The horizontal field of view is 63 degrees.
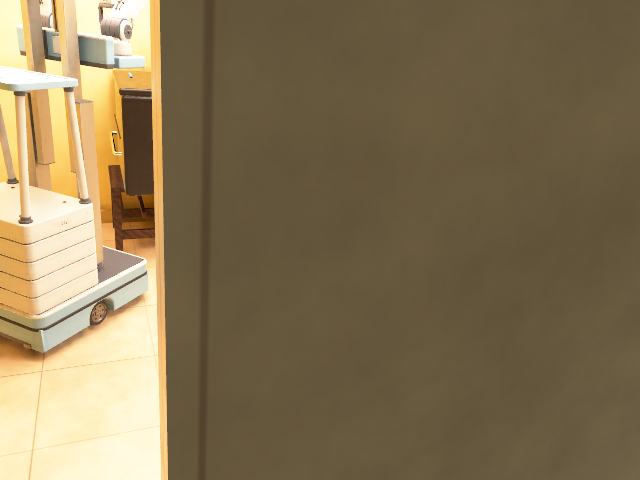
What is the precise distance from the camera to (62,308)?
2249mm

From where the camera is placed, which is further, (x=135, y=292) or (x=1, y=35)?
(x=1, y=35)

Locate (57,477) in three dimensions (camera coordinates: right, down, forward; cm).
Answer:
(-85.8, 77.6, 170.4)

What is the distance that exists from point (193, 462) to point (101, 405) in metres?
1.86

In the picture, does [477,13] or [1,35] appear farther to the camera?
[1,35]

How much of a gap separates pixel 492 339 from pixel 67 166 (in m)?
3.58

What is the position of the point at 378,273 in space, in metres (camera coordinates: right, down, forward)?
(0.043, 0.025, 0.385)

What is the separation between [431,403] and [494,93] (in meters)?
0.27

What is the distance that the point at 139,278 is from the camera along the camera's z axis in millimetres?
2695

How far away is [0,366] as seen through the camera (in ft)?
7.14

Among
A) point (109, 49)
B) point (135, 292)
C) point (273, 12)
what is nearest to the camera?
point (273, 12)

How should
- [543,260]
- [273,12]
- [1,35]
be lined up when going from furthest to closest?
[1,35], [543,260], [273,12]

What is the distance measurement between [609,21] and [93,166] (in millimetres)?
2340

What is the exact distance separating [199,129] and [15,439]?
1.99 meters

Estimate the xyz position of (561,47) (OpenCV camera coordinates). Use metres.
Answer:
(0.170, -0.135, 0.367)

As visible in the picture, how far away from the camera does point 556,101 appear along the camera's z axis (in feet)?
1.26

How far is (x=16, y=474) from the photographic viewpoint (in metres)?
1.70

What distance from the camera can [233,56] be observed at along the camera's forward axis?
0.29 metres

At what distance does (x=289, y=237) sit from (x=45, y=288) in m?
2.14

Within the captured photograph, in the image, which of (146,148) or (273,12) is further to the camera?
(146,148)

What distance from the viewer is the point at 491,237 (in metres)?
0.41

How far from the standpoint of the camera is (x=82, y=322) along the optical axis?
2386mm

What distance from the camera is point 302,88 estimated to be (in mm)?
308
